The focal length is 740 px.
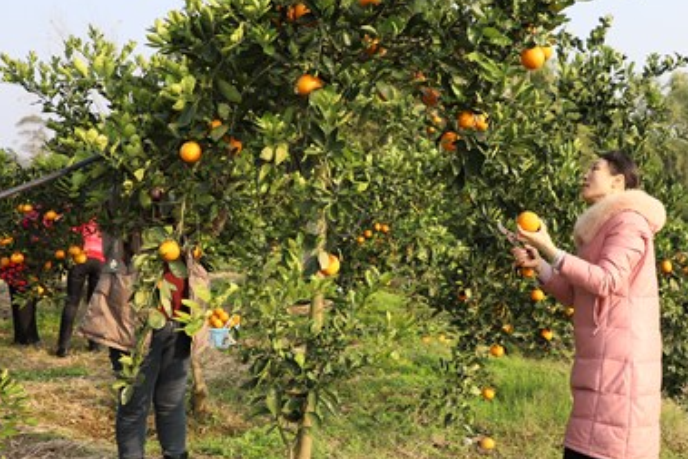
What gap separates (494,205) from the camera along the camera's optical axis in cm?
352

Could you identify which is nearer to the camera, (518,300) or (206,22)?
(206,22)

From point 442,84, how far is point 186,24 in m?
0.87

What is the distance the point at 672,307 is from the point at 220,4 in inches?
145

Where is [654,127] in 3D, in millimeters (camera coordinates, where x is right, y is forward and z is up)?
(1677, 3827, 550)

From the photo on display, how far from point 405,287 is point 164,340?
135 cm

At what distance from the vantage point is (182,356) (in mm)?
3541

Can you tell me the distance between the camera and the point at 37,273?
594cm

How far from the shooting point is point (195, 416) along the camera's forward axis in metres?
5.02

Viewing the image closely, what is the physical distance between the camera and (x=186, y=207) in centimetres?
273

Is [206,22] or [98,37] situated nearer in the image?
[206,22]

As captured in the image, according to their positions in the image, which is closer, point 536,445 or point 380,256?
point 380,256

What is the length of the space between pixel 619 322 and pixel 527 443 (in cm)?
222

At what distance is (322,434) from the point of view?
4.80m

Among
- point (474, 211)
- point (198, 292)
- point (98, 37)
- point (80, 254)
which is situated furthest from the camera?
point (80, 254)

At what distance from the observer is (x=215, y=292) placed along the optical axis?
2.64m

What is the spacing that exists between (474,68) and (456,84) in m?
0.08

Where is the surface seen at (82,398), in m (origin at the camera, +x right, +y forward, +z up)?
(-1.82, 5.52, -1.19)

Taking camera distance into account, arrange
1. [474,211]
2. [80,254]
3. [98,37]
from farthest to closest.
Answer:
1. [80,254]
2. [98,37]
3. [474,211]

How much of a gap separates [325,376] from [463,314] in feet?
4.59

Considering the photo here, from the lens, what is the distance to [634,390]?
2.84 m

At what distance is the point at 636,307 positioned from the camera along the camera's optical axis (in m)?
2.87

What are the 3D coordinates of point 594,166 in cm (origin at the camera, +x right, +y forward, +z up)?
(105, 299, 27)
